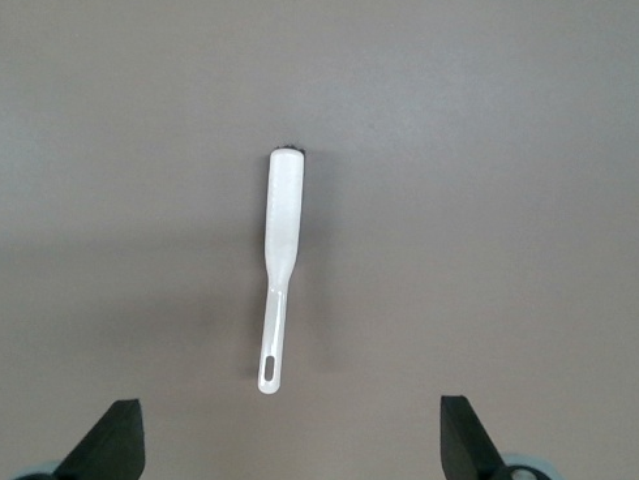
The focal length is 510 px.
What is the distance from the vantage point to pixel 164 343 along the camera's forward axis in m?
0.648

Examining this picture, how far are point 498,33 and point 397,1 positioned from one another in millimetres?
126

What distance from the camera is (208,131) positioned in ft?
1.986

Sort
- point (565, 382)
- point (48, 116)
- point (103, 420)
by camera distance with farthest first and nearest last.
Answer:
1. point (565, 382)
2. point (48, 116)
3. point (103, 420)

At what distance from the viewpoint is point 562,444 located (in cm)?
66.8

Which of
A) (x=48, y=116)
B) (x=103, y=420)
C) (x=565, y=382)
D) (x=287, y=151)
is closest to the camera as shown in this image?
(x=103, y=420)

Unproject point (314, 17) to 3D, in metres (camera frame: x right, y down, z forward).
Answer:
(-0.005, -0.261, 0.581)

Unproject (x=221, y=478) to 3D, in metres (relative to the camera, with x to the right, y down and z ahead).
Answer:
(-0.130, 0.315, 0.678)

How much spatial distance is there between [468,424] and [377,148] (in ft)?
1.647

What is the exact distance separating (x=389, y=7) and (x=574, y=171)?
300mm

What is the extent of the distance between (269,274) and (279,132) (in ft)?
0.559

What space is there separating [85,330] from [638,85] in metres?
0.747

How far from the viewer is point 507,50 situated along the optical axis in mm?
586

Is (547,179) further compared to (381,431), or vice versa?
(381,431)

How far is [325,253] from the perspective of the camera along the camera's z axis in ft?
2.062

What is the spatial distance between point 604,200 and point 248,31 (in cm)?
47.9

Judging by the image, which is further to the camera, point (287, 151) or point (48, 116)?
point (48, 116)

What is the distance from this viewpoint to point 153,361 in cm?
65.2

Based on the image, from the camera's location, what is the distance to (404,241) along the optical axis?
625 millimetres

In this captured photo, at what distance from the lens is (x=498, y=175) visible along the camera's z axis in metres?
0.611

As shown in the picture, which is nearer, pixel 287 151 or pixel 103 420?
pixel 103 420

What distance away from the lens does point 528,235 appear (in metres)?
0.623

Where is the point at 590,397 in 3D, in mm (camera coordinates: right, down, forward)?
(353, 205, 657)
